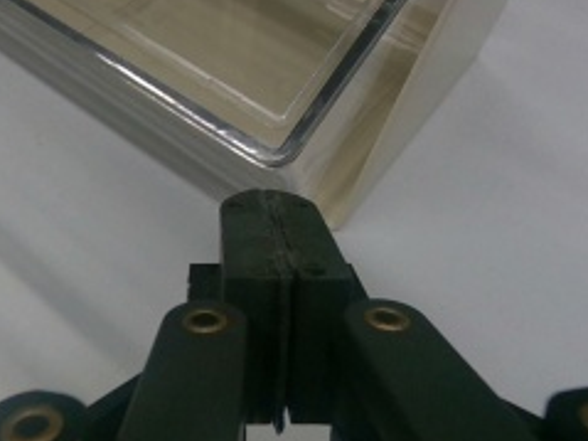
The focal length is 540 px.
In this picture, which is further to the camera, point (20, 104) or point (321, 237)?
point (20, 104)

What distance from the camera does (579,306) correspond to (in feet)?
0.63

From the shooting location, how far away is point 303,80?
22.8 cm

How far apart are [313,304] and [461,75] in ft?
0.64

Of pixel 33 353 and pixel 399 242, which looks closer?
pixel 33 353

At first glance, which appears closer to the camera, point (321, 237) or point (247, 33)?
point (321, 237)

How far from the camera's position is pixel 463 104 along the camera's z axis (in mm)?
241

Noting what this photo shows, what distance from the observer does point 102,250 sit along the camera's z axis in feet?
0.57

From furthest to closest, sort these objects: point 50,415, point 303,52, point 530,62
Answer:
point 530,62 → point 303,52 → point 50,415

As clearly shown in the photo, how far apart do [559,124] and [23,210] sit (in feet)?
0.72

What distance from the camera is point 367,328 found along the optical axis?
0.07 m

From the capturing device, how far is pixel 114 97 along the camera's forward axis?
213 mm

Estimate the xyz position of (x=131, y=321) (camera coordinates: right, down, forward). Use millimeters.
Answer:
(-51, 31, 162)

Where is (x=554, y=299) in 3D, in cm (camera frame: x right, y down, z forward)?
(8.5, 2.6, 19.3)

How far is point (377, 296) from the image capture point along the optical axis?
18.2cm

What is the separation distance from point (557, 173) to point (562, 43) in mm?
86

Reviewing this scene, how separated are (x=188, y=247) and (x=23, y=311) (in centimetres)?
5.6

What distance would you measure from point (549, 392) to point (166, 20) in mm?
208

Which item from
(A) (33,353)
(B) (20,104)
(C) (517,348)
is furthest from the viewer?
(B) (20,104)

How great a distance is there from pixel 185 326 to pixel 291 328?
0.02m

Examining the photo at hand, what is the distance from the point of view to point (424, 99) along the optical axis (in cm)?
20.4

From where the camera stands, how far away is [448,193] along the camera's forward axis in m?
0.21

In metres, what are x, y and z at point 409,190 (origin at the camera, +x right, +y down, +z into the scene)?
(0.042, -0.011, 0.209)
